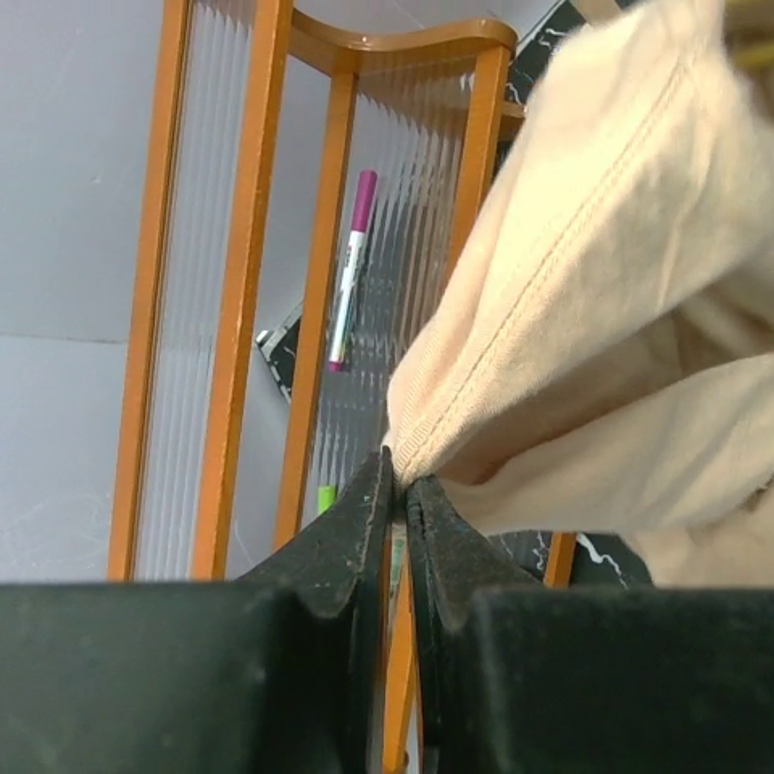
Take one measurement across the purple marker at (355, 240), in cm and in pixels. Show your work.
Physical size ≈ 14.0 cm
Endpoints: (333, 369), (368, 169)
Apparent size = √((368 - 333)² + (369 - 169)²) = 203 px
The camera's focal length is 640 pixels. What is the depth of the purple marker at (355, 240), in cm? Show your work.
Distance = focal length × physical size / apparent size = 640 × 14.0 / 203 = 44.1 cm
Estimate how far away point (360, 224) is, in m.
0.44
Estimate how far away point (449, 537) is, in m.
0.09
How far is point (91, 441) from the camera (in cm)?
55.9
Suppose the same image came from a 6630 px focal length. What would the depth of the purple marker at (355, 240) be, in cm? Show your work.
Distance = focal length × physical size / apparent size = 6630 × 14.0 / 203 = 457.2 cm
